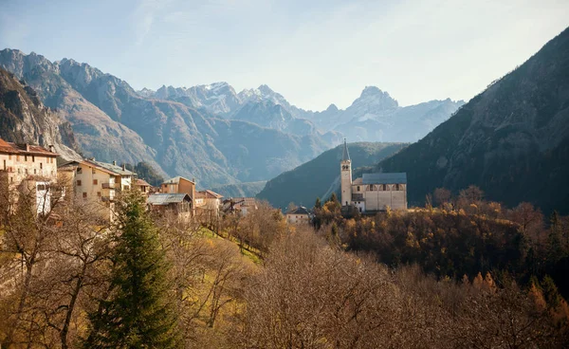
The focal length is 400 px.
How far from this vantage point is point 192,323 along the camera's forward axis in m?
28.8

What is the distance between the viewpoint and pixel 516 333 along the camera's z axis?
22.8 metres

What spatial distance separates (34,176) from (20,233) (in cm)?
2523

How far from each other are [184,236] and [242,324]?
9.61 metres

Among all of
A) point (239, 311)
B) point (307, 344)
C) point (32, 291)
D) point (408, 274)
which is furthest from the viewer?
point (408, 274)

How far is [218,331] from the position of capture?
32.6m

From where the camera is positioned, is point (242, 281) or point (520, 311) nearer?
point (520, 311)

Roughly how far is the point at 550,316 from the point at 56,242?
48212 mm

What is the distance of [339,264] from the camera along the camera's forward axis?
36.1 metres

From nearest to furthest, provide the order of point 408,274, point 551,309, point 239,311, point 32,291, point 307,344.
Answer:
point 307,344
point 32,291
point 239,311
point 551,309
point 408,274

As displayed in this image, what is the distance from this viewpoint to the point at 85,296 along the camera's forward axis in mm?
23781

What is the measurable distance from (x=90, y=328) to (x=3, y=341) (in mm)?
4511

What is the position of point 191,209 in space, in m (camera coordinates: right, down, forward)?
(-17.52, 6.49, 75.25)

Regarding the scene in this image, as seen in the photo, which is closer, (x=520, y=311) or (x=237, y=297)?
(x=520, y=311)

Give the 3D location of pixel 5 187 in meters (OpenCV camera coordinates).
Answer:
(-20.46, 0.94, 29.39)

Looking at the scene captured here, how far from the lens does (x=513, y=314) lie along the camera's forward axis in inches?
969

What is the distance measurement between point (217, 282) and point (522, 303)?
78.3 ft

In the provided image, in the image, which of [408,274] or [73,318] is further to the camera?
[408,274]

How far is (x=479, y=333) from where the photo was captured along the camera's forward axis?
2356 cm

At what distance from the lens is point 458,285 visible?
234ft

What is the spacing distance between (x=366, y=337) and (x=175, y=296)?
466 inches

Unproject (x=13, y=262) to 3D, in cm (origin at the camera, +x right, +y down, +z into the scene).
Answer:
(-1515, 491, 2245)

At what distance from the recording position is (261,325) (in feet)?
68.0
